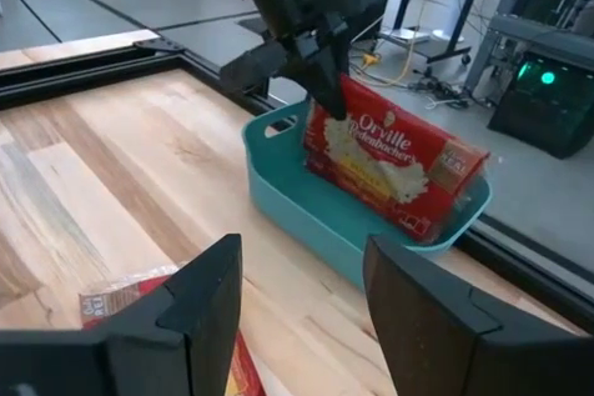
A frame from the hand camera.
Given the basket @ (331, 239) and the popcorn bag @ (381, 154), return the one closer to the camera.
It's the basket.
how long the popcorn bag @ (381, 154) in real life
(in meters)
Roughly 0.172 m at its longest.
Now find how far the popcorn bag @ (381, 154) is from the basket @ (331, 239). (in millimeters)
Estimated: 115 mm.
